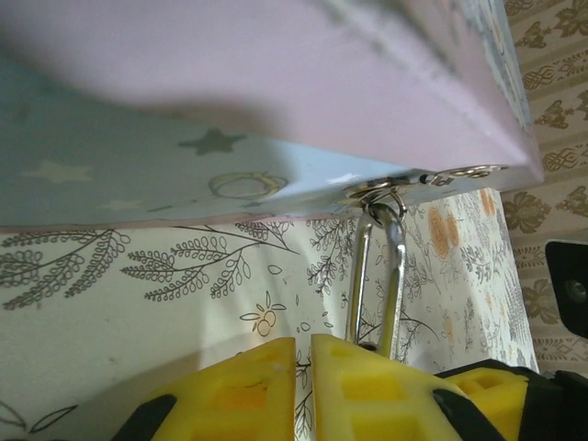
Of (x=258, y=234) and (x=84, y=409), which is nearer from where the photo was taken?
(x=84, y=409)

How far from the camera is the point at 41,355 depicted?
0.064 metres

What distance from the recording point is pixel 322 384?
66mm

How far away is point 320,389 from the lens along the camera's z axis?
65 millimetres

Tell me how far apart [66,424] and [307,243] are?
88 mm

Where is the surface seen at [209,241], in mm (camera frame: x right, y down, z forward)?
(-24, 6, 99)

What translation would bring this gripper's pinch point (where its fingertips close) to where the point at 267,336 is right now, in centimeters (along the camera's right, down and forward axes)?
(-1.1, 0.1, 1.4)

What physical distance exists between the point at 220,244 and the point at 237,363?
3.6 centimetres

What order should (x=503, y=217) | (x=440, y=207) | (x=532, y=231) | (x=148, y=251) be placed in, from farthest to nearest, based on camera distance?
1. (x=532, y=231)
2. (x=503, y=217)
3. (x=440, y=207)
4. (x=148, y=251)

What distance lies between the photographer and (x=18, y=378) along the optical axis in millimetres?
61

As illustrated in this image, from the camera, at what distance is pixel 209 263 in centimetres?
9.7

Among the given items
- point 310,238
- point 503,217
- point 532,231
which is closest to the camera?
point 310,238

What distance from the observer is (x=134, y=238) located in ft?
0.269

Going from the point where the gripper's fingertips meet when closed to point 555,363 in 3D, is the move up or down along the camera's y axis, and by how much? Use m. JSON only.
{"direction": "down", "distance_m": 0.178}

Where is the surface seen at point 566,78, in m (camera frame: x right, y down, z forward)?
(0.419, -0.222, 0.552)

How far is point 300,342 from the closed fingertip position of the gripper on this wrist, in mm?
11

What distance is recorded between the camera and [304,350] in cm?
8.5

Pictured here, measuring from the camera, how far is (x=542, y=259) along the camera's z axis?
551 millimetres

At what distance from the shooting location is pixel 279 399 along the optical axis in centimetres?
6.3

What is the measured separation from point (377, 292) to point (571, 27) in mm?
642

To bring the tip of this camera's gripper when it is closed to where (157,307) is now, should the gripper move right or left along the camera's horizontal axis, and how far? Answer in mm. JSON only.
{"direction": "left", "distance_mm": 34}

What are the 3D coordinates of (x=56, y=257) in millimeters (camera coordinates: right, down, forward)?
(-47, 7, 69)

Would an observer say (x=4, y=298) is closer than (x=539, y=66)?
Yes

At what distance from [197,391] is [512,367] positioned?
0.511 ft

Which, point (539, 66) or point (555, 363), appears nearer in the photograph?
point (555, 363)

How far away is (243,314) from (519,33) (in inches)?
28.22
